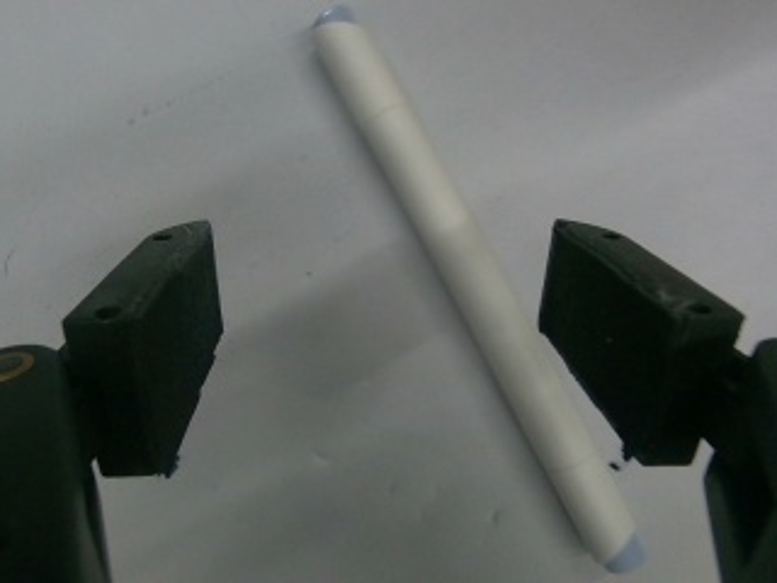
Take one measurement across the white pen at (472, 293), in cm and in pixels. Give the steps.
Actual size: about 1.3 cm
Edges: (455, 303), (504, 276)
Size in the image = sqrt((504 - 455)^2 + (303 - 276)^2) = 56 px
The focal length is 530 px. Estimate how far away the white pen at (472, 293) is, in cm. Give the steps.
Distance = focal length * actual size / size in the image = 530 * 1.3 / 56 = 12.3 cm
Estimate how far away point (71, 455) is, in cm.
5.8
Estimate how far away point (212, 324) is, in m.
0.102
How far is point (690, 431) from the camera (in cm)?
7.8
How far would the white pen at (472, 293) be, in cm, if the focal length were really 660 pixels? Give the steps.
Distance = focal length * actual size / size in the image = 660 * 1.3 / 56 = 15.3 cm
